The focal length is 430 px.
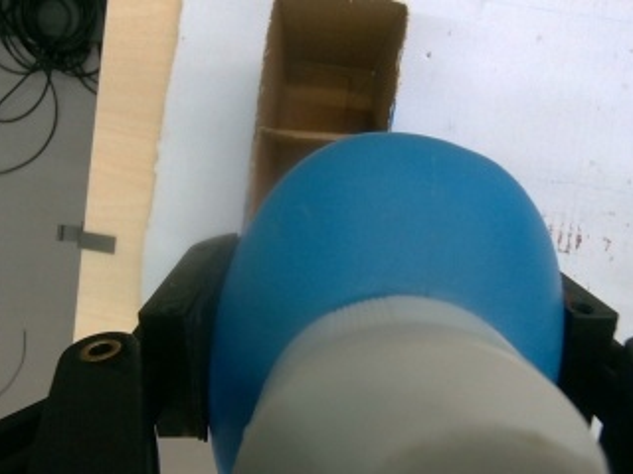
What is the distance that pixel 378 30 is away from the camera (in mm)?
355

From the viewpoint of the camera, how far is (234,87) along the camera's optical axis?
18.91 inches

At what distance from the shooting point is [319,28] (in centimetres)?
37.1

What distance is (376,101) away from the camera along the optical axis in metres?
0.411

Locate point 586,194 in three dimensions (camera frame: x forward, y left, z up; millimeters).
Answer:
(481, -303, 48)

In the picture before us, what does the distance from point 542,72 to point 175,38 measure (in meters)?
0.410

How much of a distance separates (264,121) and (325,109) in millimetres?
146

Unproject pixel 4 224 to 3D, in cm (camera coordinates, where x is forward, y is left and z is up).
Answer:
(116.2, 85.5, 3.6)

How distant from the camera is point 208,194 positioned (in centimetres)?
49.1

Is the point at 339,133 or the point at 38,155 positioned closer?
the point at 339,133

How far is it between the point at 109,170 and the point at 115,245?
8.9cm

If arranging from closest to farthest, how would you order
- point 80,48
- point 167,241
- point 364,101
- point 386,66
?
point 386,66, point 364,101, point 167,241, point 80,48

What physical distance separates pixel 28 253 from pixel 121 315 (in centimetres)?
86.0

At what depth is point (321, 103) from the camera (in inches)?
18.38

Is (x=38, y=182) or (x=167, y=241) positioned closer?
(x=167, y=241)

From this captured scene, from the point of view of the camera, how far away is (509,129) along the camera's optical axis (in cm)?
47.5

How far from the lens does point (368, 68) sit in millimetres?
455

